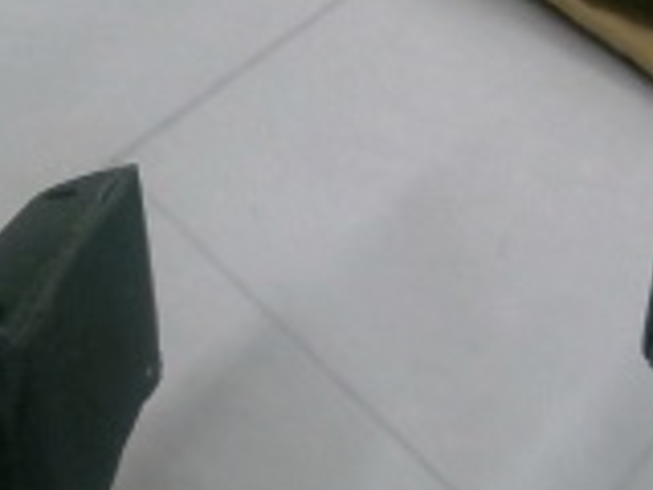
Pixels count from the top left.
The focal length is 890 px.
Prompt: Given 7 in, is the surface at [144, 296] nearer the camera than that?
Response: Yes

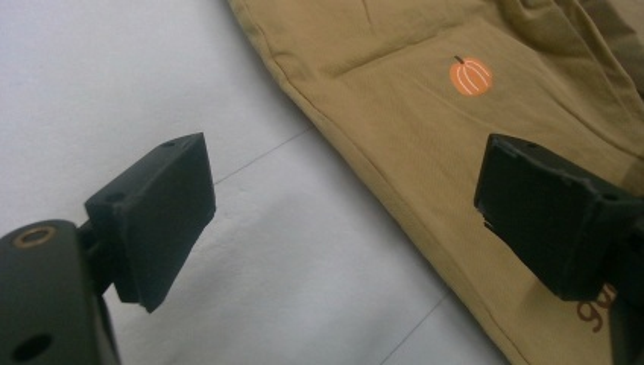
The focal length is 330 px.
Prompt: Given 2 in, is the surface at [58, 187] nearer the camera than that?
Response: No

